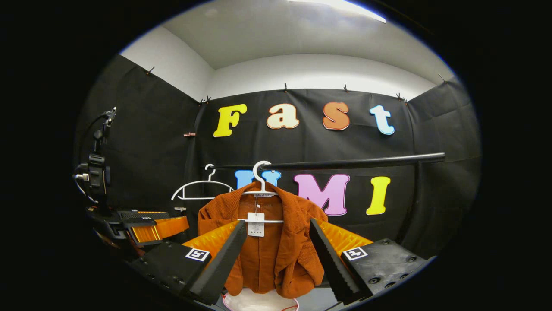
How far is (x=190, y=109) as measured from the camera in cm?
97.4

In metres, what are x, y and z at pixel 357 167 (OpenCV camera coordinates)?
(0.144, 0.017, 0.216)

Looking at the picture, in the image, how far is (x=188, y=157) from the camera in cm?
94.6

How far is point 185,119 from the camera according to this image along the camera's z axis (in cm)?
93.3

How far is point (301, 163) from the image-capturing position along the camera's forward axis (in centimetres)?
29.0

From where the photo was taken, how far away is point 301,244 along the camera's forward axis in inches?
12.16

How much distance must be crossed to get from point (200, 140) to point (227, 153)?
311mm

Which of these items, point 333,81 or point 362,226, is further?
point 333,81

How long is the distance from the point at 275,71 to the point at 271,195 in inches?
69.92

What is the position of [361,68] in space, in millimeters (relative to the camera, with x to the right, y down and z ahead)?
(1209, -1470, 1252)

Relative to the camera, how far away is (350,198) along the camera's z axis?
704mm

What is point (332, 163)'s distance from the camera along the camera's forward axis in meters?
0.244

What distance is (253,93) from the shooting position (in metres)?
1.026

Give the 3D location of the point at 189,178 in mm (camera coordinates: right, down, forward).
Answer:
(-673, 166, 905)

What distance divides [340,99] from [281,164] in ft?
2.980

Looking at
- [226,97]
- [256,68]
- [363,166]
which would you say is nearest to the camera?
[363,166]

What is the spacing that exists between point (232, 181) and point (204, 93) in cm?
171.3

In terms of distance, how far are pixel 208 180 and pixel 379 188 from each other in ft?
3.161

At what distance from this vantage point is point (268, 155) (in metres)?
0.864

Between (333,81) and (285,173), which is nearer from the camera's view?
(285,173)

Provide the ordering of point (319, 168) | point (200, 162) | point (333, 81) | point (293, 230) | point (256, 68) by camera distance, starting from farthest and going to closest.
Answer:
point (256, 68) > point (333, 81) > point (200, 162) > point (293, 230) > point (319, 168)

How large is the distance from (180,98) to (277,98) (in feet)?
2.715

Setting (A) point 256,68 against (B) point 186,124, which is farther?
(A) point 256,68
